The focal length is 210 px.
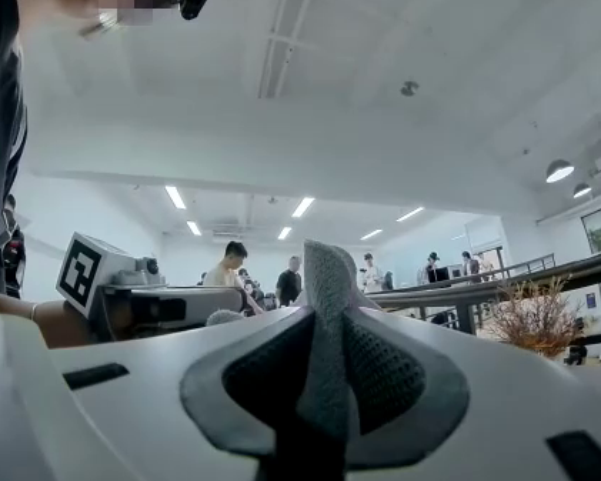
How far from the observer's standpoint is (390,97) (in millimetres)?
2527

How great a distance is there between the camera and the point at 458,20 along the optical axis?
4.155ft

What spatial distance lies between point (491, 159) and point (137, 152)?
244.63 inches

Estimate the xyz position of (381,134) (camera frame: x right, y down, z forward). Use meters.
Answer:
(1.183, -1.544, 2.771)

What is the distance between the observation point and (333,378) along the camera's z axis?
107mm

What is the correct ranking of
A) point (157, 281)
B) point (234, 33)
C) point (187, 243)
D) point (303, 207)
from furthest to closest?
point (187, 243) > point (303, 207) > point (234, 33) > point (157, 281)

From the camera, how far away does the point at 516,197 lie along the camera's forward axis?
11.578 feet

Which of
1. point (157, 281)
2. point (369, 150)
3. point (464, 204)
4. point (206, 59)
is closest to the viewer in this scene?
point (157, 281)

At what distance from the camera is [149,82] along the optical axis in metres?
2.059

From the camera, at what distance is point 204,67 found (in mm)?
1992

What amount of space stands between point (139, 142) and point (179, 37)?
48.49 inches

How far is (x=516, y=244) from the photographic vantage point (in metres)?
3.700

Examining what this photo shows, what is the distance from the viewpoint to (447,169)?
302.7 centimetres

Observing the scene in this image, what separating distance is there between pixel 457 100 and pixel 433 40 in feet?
3.876

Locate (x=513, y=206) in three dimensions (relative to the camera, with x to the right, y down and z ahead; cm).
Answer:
(478.4, -59.9, 347.8)

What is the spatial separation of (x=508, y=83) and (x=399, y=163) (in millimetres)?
2289

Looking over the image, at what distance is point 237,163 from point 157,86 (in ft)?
5.262

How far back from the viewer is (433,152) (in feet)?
9.788

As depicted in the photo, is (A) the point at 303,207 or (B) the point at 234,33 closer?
(B) the point at 234,33

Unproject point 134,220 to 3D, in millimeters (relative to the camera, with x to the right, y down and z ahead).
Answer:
(-4343, -379, 5046)

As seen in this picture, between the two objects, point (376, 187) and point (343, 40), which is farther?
point (376, 187)

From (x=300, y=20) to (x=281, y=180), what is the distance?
168.3 cm

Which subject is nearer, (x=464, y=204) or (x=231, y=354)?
(x=231, y=354)
